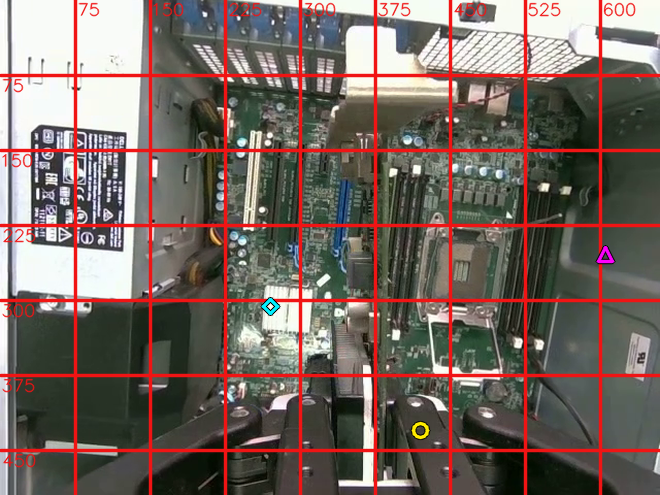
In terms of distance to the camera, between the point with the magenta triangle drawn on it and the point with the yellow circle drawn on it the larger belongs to the point with the magenta triangle drawn on it.
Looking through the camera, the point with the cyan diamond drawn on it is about 37.1 cm away.
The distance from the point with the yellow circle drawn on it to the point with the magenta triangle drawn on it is 31.0 cm.
